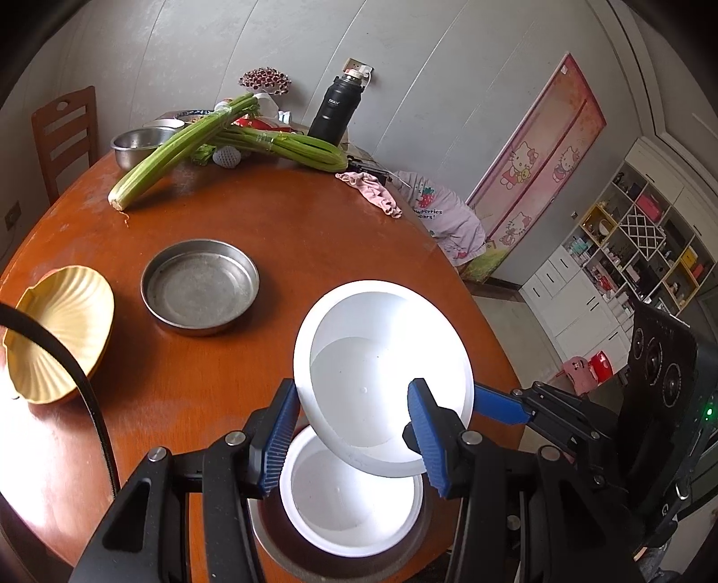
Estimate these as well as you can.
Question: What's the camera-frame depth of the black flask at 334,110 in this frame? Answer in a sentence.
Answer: The black flask at 334,110 has a depth from the camera of 608 mm.

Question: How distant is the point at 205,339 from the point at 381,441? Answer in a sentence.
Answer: Going straight from the point at 381,441 to the point at 205,339 covers 196 mm.

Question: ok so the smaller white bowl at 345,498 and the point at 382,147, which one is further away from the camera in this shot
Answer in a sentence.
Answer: Comparing the smaller white bowl at 345,498 with the point at 382,147, the object at greater depth is the point at 382,147.

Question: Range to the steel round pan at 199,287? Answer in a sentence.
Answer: The steel round pan at 199,287 appears at a camera distance of 279 mm.

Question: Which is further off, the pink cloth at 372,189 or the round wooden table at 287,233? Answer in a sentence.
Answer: Between the pink cloth at 372,189 and the round wooden table at 287,233, the greater distance from the camera belongs to the pink cloth.

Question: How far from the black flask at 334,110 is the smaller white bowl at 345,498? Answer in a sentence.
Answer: A straight line from the smaller white bowl at 345,498 to the black flask at 334,110 would be 829 mm long.

